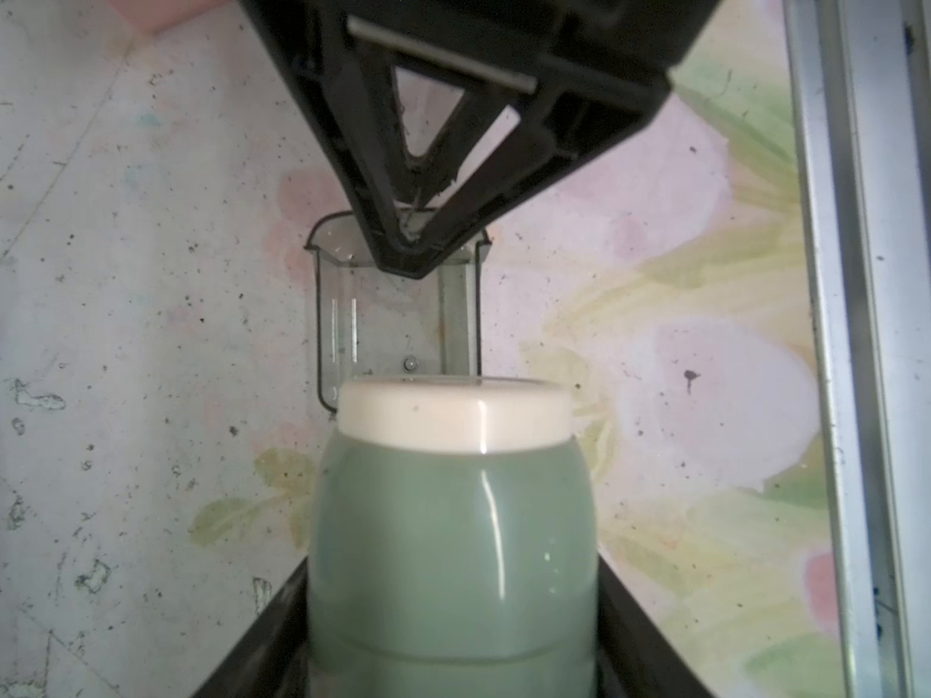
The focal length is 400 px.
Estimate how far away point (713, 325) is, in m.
0.146
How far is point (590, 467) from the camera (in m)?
0.144
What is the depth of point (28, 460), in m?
0.152
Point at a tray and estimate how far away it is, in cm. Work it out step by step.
Position in the image: (337, 321)
Edges: (314, 313), (481, 301)
Size in pixels = √((481 - 314)² + (313 - 301)²) = 167 px
Real size ≈ 6.3 cm
Distance = focal length · real size / size in pixels = 400 · 6.3 / 167 = 15.1 cm
